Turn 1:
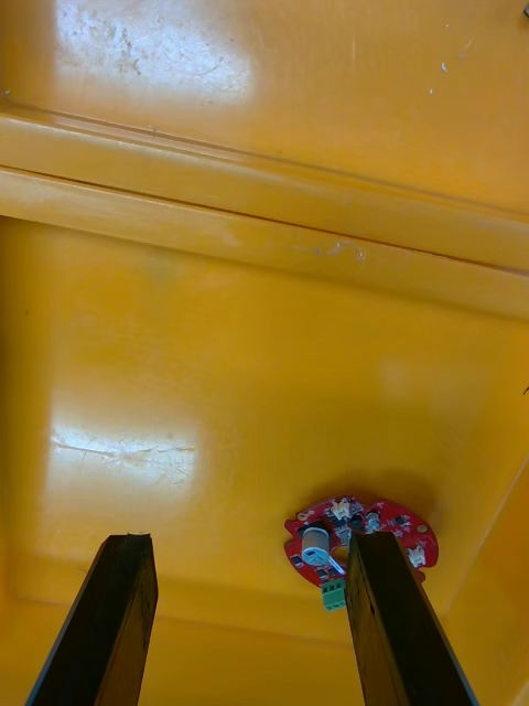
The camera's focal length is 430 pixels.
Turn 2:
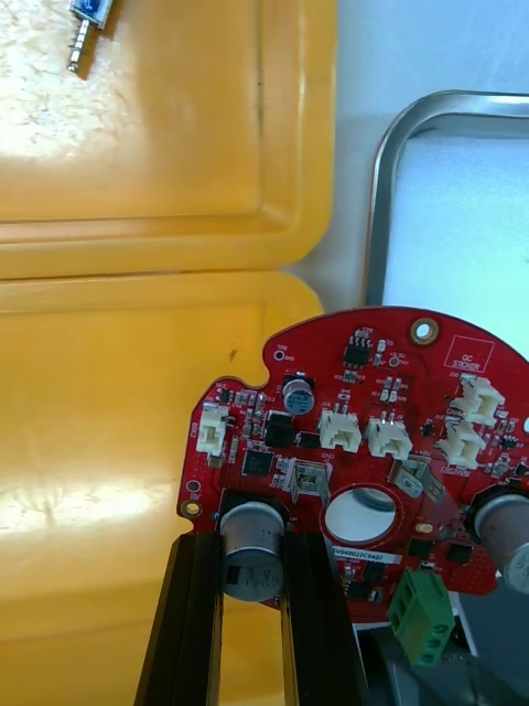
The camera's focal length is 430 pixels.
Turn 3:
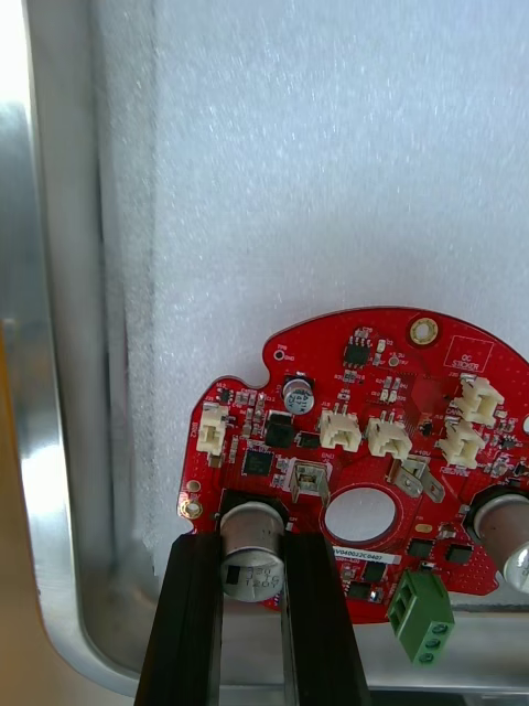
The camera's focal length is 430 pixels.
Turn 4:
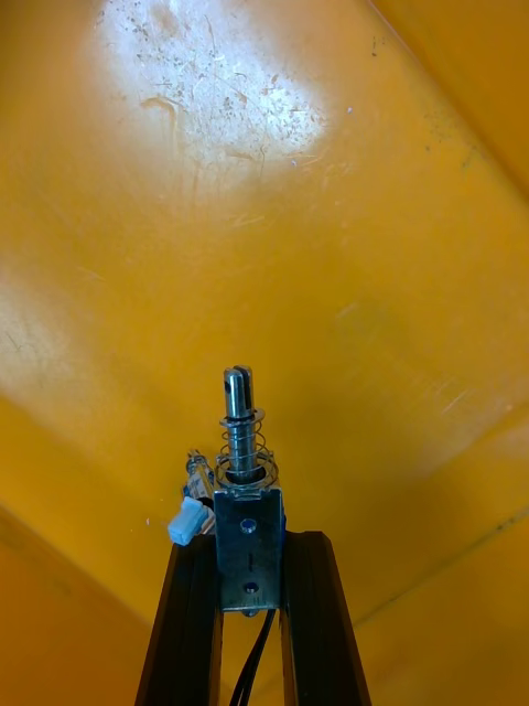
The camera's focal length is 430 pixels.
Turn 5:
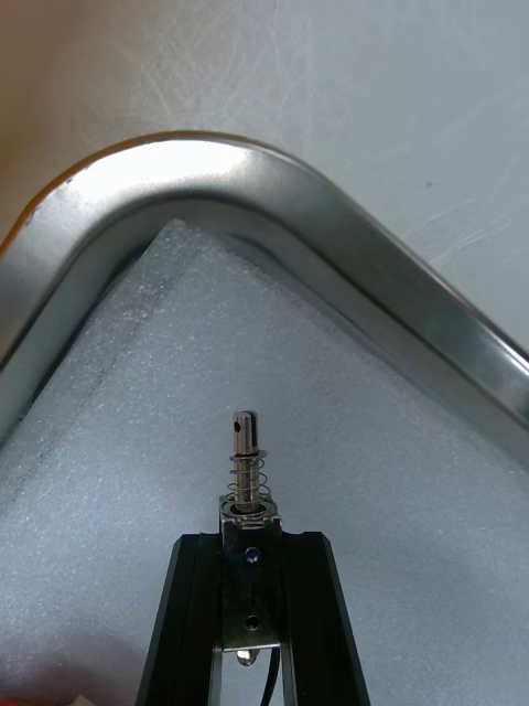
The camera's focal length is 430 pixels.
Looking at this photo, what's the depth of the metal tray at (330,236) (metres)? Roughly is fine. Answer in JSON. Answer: {"answer_m": 0.09}
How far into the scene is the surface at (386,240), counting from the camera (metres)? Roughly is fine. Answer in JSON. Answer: {"answer_m": 0.09}
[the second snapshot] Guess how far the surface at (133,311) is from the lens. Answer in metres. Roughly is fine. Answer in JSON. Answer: {"answer_m": 0.26}
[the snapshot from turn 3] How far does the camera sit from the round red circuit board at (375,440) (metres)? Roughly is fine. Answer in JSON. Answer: {"answer_m": 0.11}
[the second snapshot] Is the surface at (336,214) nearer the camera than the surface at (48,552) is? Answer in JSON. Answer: {"answer": true}
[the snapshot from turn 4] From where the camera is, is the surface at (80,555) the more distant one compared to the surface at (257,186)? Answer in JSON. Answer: {"answer": true}
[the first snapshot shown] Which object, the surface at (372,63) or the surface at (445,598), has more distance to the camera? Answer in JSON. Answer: {"answer": "surface at (445,598)"}
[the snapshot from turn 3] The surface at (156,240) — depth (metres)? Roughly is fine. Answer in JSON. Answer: {"answer_m": 0.11}
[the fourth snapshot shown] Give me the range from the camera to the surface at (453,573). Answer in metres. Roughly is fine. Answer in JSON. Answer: {"answer_m": 0.21}
